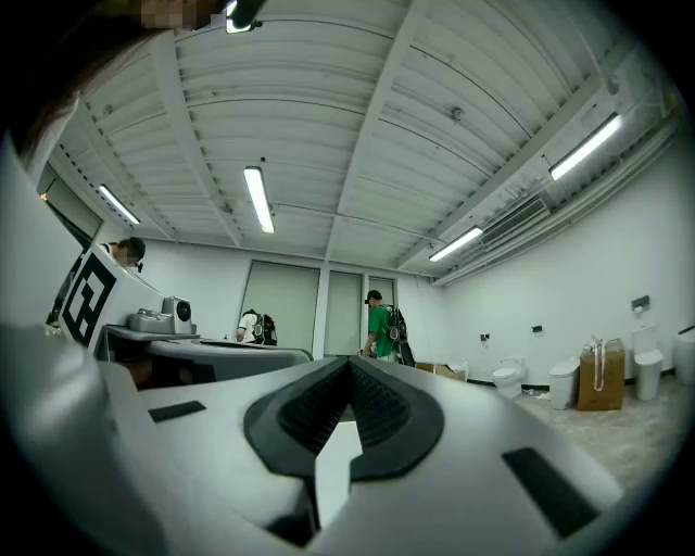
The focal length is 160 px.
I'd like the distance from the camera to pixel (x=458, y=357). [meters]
~3.337 meters
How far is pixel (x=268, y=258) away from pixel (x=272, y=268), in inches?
~9.1 inches
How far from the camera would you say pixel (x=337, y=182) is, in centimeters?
~196.7 centimeters
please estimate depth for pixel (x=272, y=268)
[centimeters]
~348.8 centimeters
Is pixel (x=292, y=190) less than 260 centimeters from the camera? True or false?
True
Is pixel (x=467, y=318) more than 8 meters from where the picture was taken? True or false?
False
